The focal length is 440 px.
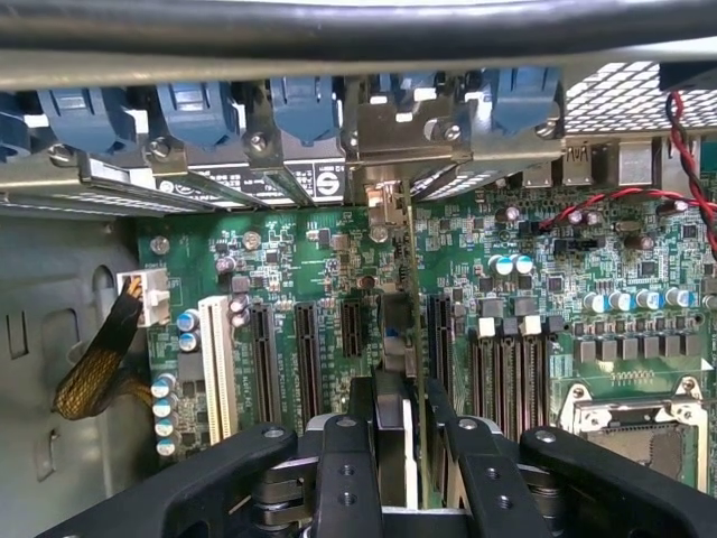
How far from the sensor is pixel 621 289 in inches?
8.27

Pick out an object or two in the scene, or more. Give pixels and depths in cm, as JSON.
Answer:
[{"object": "gpu", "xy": [396, 381], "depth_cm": 14.6}, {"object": "motherboard", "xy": [627, 258], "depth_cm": 20.9}]

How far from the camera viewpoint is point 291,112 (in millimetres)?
80

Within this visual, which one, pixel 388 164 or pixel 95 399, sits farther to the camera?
pixel 95 399

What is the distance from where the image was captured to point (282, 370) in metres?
0.207

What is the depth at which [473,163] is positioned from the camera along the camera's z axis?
0.098 m

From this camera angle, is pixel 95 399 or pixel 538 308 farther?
pixel 538 308

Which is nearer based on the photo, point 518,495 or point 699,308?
point 518,495

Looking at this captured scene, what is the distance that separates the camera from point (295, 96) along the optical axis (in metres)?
0.078

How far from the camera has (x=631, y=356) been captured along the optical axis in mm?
207

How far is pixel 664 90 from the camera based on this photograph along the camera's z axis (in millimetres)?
78

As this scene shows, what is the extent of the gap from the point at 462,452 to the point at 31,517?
13.8cm

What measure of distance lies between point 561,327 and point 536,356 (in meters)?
0.023

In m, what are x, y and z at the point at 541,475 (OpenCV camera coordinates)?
(0.040, 0.044, 0.095)

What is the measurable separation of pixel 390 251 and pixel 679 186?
12.2 centimetres

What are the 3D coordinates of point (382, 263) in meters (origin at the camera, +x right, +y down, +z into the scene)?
(0.012, -0.005, 0.206)

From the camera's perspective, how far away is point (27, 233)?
141mm

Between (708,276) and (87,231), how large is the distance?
280 millimetres
